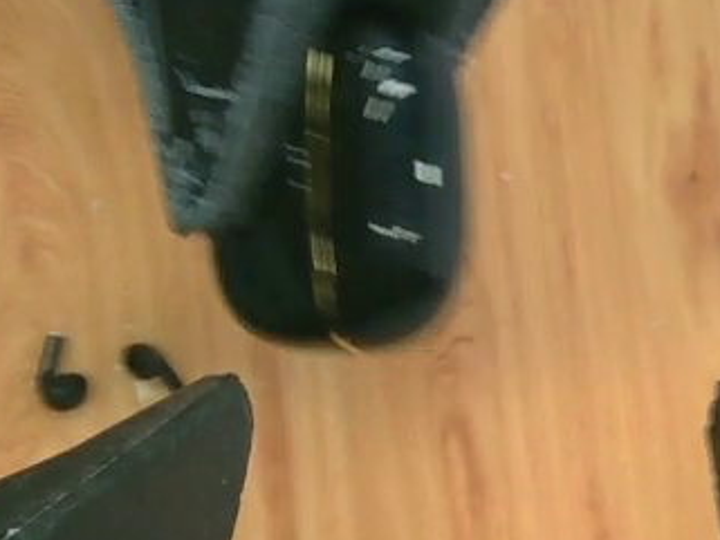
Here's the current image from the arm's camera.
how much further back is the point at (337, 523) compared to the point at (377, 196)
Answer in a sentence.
How much farther the point at (337, 523) is than the point at (377, 196) from the camera: 31.0 cm.
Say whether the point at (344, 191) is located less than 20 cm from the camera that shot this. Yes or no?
Yes
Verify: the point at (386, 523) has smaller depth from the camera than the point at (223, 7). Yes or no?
No
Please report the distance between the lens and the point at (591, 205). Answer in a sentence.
The camera's distance to the point at (591, 205) comes out to 54.1 cm.
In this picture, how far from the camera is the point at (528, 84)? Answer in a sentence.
The range from the camera to the point at (528, 84) is 53.7 cm.
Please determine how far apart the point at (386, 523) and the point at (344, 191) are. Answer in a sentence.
Between the point at (386, 523) and the point at (344, 191), the distance is 34.5 cm.
